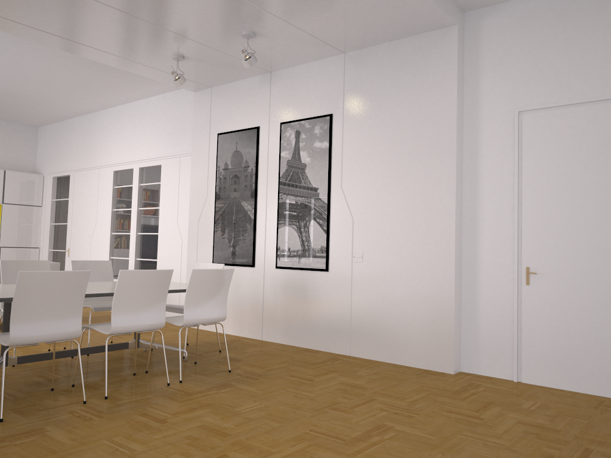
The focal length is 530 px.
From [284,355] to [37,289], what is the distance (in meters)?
2.79

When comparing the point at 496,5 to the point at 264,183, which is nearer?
the point at 496,5

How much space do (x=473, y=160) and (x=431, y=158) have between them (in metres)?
0.39

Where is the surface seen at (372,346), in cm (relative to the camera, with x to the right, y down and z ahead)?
(69, 133, 546)

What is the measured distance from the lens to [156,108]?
27.6ft

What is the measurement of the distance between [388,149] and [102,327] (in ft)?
10.5

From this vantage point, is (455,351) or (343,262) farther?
(343,262)

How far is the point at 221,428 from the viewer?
325 cm

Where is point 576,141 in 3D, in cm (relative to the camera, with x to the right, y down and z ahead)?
(231, -65, 450)

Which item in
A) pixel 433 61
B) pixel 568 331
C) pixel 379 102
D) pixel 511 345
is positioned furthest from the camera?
pixel 379 102

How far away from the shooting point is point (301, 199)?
6.17 meters

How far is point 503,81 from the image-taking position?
4.95 metres

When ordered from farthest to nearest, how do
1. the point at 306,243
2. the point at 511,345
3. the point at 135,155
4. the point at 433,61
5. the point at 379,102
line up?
the point at 135,155 → the point at 306,243 → the point at 379,102 → the point at 433,61 → the point at 511,345

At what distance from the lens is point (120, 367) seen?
15.7ft

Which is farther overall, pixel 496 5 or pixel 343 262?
pixel 343 262

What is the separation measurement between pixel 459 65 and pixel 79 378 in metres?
4.44

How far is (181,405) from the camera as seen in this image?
146 inches

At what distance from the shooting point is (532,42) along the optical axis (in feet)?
15.8

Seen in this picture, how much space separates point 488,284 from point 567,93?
5.97 feet

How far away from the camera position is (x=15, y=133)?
10642 mm

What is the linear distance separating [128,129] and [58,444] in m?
6.76

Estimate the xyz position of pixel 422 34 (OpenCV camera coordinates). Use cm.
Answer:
(118, -185, 534)

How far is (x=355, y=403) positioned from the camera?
387 cm
